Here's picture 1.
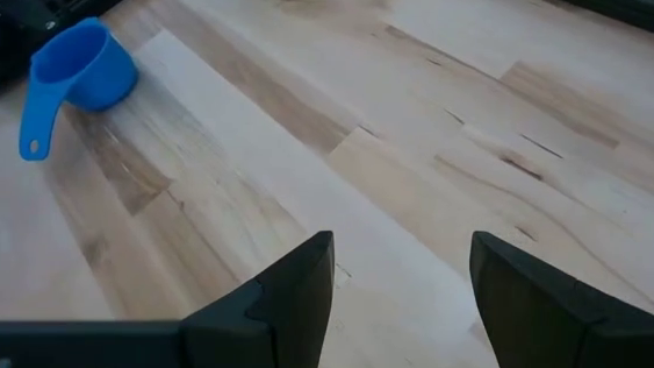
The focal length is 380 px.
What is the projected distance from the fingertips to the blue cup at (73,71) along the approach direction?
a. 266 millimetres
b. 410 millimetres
a
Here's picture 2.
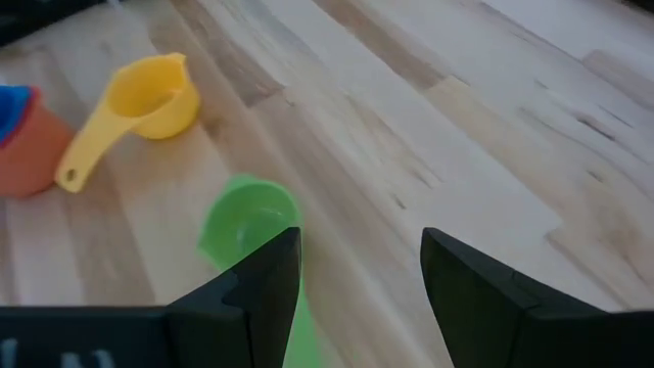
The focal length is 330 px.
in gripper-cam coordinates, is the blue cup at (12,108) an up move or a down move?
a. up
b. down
a
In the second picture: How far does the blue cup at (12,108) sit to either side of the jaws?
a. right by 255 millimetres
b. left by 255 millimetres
b
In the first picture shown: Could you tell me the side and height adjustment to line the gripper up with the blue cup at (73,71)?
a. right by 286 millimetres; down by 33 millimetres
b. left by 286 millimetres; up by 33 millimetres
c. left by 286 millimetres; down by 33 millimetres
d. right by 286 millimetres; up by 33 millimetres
b
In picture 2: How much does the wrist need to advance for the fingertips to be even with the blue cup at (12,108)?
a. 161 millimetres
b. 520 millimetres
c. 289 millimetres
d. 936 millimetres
a
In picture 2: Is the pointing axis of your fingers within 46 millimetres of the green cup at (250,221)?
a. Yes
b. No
b
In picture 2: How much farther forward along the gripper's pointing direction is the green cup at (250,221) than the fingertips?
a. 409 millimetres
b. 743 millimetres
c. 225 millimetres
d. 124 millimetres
d
